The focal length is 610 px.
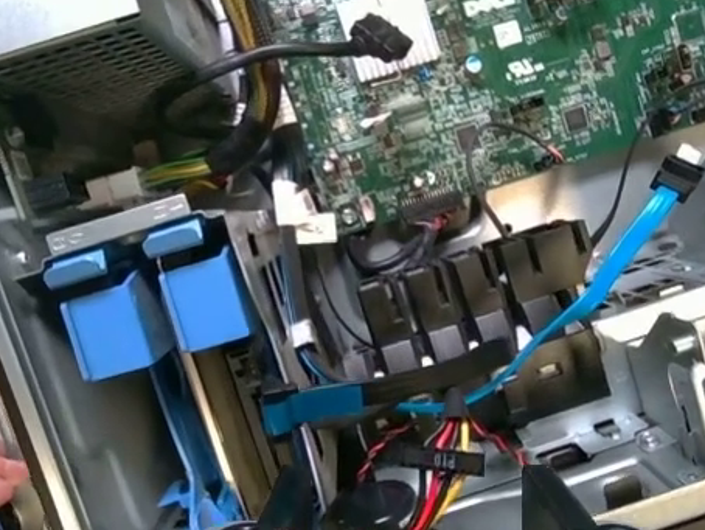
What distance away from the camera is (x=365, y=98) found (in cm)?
31.9

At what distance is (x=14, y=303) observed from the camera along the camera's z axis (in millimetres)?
183

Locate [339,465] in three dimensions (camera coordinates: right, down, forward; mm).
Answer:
(-5, 83, 257)

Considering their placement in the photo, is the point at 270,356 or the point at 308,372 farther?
the point at 308,372

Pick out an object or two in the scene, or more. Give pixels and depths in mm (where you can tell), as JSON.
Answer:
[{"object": "motherboard", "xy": [497, 38], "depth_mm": 316}, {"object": "blue data cable", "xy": [620, 258]}]

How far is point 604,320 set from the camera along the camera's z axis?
0.831 ft

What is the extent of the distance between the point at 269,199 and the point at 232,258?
0.417 feet

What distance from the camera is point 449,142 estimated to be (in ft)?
1.057

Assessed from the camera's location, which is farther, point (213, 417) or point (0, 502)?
point (0, 502)

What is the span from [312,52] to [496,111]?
123 millimetres

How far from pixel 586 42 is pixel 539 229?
0.401ft

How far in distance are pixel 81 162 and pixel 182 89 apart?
0.157 ft

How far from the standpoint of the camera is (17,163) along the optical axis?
0.201m

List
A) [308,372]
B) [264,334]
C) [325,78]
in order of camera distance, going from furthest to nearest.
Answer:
[325,78] > [308,372] > [264,334]

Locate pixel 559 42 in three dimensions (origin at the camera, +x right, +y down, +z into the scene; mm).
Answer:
(110, -118, 318)

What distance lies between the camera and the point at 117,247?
19.3 cm

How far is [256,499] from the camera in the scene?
0.660ft

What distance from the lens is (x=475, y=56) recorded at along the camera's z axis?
31.8 cm
